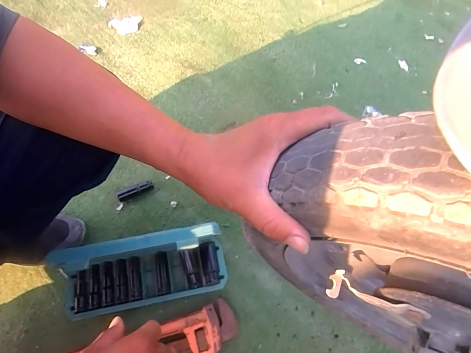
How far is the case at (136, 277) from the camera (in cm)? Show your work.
Edge pixels: (47, 265), (220, 230)
Actual size ≈ 31.3 cm
Size in the image = √((220 − 47)² + (265 − 230)²) = 177 px
Focal length ≈ 300 px
Depth = focal length × actual size ÷ size in the image = 300 × 31.3 ÷ 177 = 53.1 cm
